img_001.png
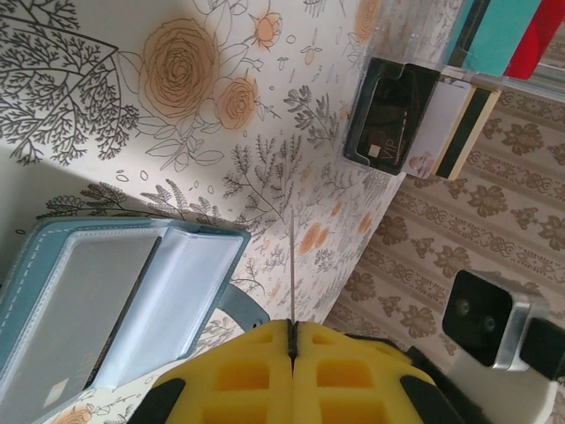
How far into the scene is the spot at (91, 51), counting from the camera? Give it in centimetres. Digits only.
10.9
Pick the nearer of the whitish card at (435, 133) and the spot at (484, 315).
spot at (484, 315)
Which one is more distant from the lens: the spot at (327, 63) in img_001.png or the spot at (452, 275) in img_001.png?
spot at (452, 275) in img_001.png
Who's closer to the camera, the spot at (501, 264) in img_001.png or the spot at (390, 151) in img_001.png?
spot at (390, 151) in img_001.png
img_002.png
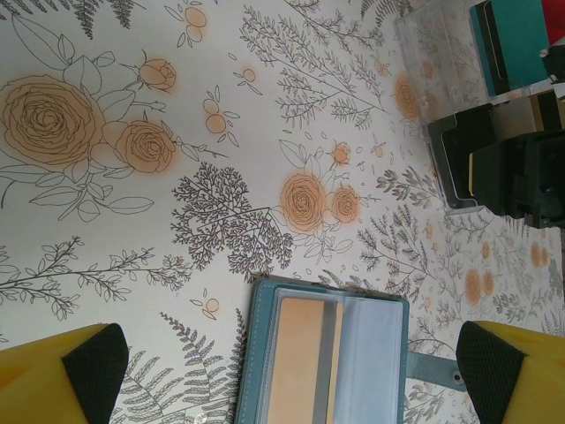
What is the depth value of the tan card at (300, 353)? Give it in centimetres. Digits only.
21.1
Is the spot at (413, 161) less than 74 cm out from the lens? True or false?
true
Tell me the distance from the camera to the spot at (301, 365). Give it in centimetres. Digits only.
21.0
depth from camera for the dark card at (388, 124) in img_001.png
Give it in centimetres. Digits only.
29.7
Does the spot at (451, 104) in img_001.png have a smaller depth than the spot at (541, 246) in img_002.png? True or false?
true
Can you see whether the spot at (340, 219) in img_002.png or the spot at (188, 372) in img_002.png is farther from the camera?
spot at (340, 219) in img_002.png
